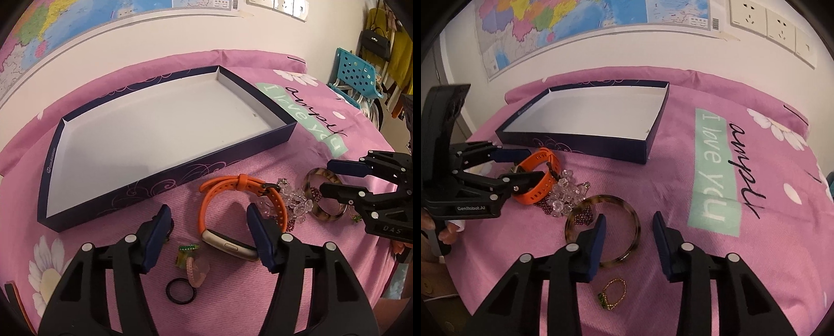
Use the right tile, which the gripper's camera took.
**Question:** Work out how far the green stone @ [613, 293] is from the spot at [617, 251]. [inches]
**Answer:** Approx. 1.3 in.

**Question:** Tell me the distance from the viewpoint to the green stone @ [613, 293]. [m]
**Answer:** Approx. 0.091 m.

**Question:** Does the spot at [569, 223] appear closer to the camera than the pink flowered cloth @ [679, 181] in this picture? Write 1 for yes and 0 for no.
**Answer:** 1

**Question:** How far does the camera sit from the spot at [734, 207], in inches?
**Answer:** Approx. 4.5 in.

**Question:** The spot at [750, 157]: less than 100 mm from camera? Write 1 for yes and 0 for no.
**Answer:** 0

